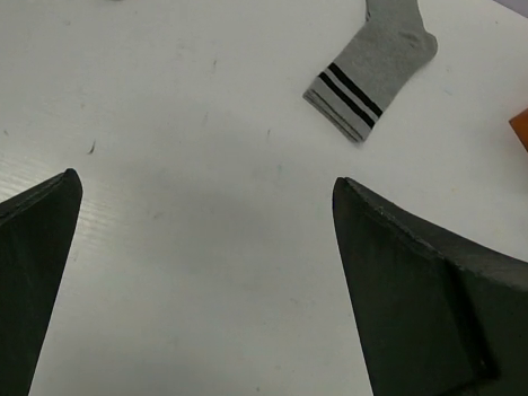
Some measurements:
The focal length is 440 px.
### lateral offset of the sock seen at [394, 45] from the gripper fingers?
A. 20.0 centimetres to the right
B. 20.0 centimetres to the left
A

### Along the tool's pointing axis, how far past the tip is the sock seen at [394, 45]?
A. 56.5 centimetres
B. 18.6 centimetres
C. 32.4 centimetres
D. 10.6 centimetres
C

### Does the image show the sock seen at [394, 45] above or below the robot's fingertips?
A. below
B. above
B

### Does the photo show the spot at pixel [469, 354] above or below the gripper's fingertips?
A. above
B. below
B

